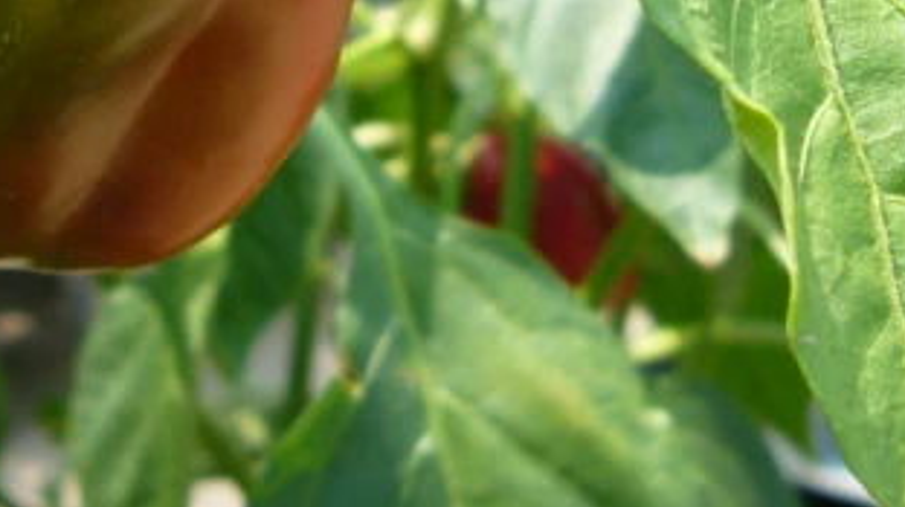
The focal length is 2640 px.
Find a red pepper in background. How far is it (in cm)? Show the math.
Position in the image: (552, 204)
Endpoints: (480, 146), (633, 276)
Span in the image = sqrt((633 - 480)**2 + (276 - 146)**2) = 201 px
Actual span ~ 4.2 cm
Depth = focal length * actual span / span in the image = 2640 * 4.2 / 201 = 55.2 cm
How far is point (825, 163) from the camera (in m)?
0.223
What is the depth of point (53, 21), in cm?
25.9
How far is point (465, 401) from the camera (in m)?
0.362
